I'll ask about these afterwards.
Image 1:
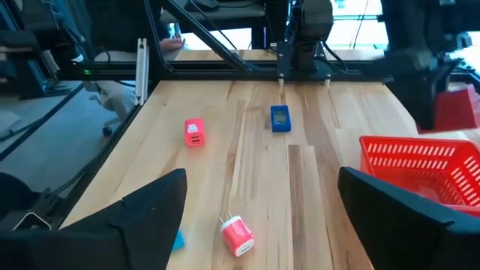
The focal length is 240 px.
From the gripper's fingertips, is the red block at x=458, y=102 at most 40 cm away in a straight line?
yes
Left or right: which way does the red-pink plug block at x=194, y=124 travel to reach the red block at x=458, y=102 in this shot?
right
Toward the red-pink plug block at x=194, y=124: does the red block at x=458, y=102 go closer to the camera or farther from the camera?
farther
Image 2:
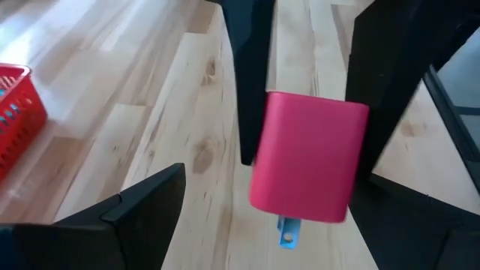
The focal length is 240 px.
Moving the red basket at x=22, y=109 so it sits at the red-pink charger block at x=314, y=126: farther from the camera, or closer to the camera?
closer
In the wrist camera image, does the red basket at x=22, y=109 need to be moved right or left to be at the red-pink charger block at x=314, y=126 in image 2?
right
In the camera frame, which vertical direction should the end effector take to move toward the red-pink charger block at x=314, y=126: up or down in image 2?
up
